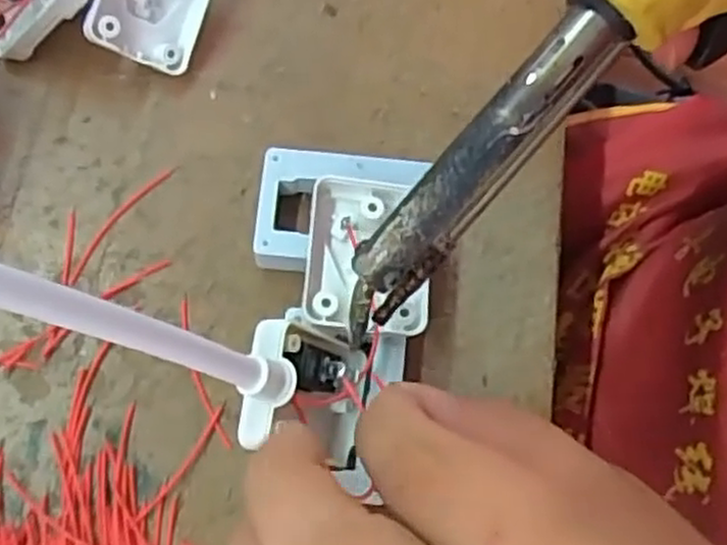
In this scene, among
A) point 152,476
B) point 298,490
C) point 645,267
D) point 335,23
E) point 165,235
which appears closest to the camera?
point 298,490

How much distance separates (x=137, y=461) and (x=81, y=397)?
0.028m

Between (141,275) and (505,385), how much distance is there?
130 mm

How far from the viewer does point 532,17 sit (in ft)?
1.024

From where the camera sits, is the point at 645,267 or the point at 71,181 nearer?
the point at 71,181

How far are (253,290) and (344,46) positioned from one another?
105 mm

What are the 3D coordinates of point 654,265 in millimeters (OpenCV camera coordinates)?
(130, -3, 357)

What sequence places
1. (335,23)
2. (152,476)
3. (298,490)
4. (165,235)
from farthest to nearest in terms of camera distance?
(335,23) > (165,235) > (152,476) > (298,490)

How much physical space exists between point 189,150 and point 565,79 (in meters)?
0.143

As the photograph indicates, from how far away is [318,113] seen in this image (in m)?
0.287

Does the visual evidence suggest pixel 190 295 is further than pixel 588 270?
No

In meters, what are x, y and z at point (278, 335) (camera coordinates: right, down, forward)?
(-0.024, 0.018, 0.218)

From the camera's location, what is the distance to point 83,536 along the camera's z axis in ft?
0.752

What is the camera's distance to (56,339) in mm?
251

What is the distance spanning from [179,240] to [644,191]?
0.236 m

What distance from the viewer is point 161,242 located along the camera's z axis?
26.7cm

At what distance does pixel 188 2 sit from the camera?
284 mm

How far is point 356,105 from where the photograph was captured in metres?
0.290

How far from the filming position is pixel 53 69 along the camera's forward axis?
0.283 meters

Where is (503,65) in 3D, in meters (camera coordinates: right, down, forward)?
(0.054, -0.080, 0.302)

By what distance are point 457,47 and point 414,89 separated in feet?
0.086

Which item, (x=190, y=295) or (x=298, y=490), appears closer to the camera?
(x=298, y=490)

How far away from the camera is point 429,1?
1.010 feet
